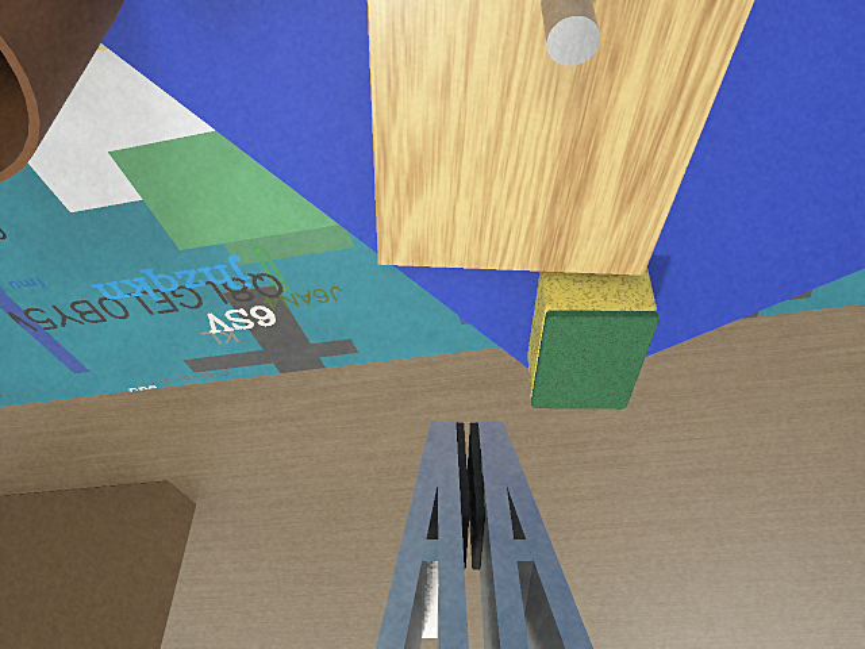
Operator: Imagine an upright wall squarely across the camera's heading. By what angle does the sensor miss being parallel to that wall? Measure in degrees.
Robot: 38
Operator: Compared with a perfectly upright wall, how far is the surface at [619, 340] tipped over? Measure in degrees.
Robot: 90
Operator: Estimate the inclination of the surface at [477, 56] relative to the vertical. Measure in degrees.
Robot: 90
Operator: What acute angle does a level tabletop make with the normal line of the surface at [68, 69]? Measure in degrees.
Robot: 0
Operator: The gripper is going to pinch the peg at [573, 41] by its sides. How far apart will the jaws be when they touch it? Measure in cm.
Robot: 1.7
